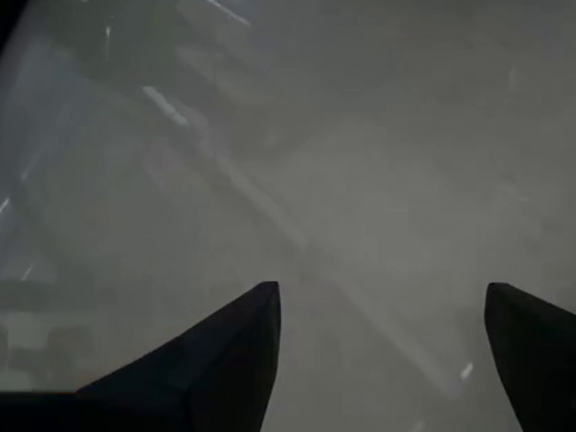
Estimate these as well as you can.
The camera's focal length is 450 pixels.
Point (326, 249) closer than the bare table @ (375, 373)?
no
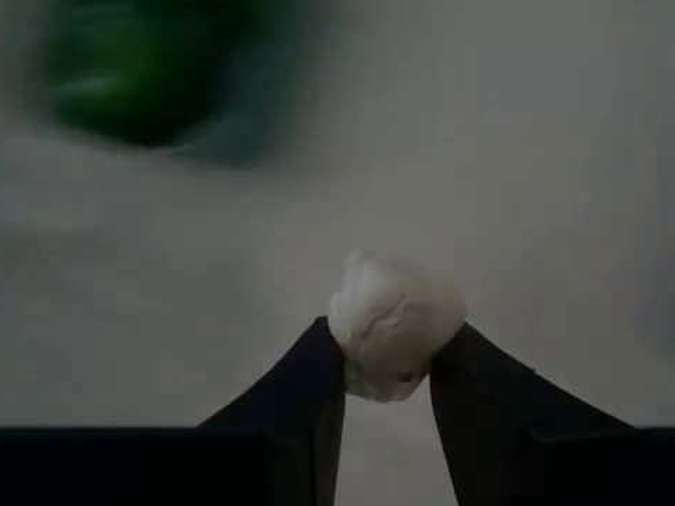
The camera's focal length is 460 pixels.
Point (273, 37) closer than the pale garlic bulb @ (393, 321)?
no
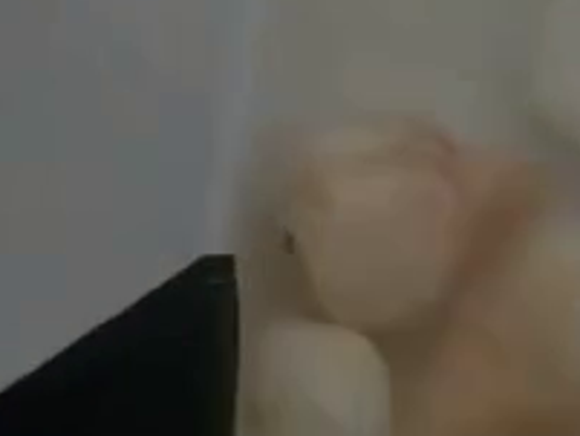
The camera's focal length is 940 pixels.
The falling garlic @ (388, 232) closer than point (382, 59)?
yes
